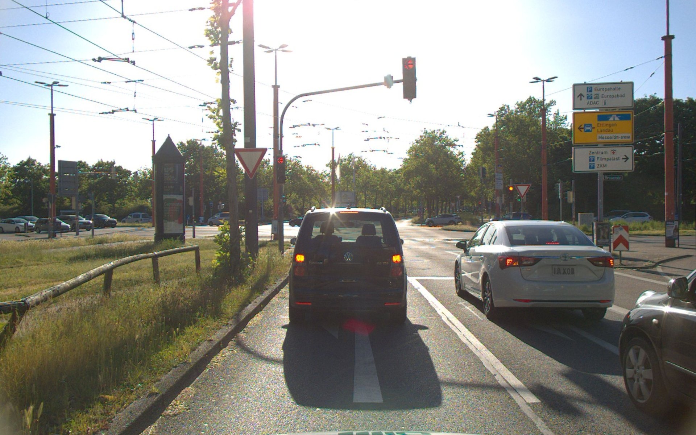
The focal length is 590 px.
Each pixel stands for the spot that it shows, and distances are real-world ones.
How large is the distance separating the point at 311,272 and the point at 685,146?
64054 millimetres

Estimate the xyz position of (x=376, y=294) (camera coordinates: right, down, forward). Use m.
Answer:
(0.31, 1.04, 7.91)

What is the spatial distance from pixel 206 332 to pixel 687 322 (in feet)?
16.5

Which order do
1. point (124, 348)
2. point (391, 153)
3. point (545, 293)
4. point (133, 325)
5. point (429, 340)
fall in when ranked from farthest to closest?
1. point (391, 153)
2. point (545, 293)
3. point (429, 340)
4. point (133, 325)
5. point (124, 348)

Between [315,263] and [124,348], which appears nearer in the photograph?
[124,348]

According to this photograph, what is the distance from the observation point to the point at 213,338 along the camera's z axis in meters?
6.62

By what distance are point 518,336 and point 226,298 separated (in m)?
4.33

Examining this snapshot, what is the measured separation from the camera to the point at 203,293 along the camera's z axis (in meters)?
9.29

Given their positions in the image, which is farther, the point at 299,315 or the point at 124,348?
the point at 299,315

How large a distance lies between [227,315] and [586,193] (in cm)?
6845

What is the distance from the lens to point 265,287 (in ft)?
36.5

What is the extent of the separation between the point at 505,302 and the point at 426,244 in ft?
83.8

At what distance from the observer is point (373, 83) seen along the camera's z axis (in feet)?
57.1

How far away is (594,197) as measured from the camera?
7405 cm

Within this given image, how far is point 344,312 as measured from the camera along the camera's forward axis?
9184 mm

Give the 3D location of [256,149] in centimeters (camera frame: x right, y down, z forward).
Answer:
(-240, -152, 1446)

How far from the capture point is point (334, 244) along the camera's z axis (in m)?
9.70

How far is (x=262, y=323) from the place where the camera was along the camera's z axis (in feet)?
27.8

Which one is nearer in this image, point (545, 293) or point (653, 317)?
point (653, 317)

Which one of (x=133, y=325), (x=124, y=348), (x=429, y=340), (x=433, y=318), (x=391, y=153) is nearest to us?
(x=124, y=348)

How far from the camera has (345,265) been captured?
7.99m

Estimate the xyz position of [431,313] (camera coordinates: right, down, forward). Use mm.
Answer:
(1250, 1525, 9463)

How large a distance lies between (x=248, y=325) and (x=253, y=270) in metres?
5.58
